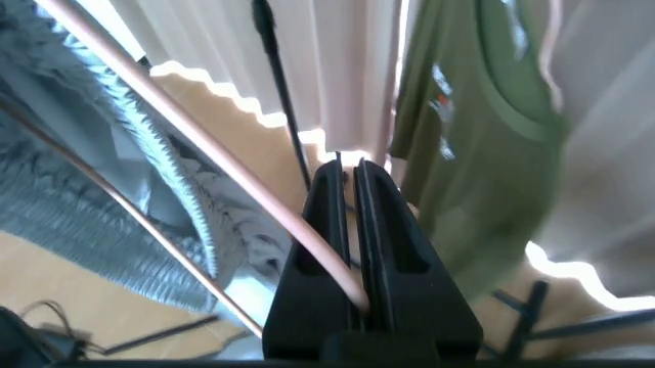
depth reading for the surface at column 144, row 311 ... 115.5 centimetres
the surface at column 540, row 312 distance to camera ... 94.4 centimetres
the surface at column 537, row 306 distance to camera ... 95.2 centimetres
